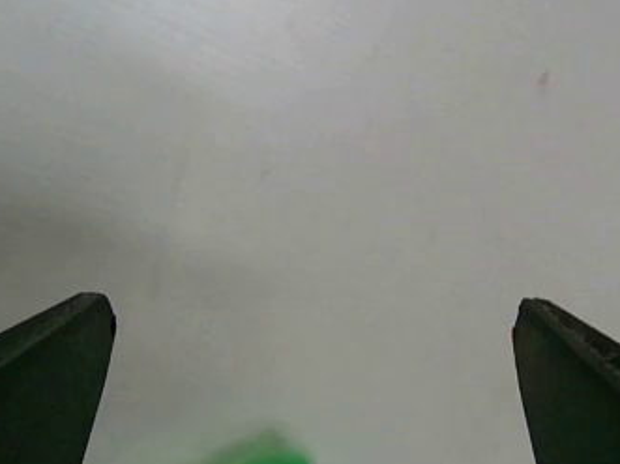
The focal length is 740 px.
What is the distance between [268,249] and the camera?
30.2 centimetres

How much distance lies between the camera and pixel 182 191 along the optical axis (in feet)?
0.927

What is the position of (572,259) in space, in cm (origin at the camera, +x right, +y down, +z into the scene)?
(13.3, 1.4, 36.8)

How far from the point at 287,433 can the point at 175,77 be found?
0.528 feet

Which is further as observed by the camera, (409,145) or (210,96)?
(409,145)

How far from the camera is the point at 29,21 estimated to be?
24.9 centimetres

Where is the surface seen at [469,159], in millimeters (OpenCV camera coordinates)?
(72, -33, 330)

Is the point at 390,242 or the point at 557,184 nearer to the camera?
the point at 390,242

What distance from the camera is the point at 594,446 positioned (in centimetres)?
10.2

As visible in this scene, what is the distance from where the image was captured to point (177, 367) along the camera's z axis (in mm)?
299

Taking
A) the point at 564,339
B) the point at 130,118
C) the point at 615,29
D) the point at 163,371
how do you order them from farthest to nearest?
1. the point at 615,29
2. the point at 163,371
3. the point at 130,118
4. the point at 564,339

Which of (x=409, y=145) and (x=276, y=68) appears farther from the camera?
(x=409, y=145)

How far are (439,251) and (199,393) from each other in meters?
0.123

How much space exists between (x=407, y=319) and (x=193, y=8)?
0.164m

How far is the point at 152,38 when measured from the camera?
0.870 ft

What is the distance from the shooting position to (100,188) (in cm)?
27.1

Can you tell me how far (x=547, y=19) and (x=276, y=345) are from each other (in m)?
0.189

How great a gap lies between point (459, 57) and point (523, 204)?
0.080m

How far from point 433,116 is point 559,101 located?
0.069m

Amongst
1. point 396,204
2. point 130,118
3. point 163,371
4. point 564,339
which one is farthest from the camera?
point 396,204

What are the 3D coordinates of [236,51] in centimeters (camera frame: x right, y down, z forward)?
(-2.7, -6.8, 27.8)

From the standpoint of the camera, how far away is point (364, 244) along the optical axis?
31.9cm

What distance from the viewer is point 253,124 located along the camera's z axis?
0.942ft
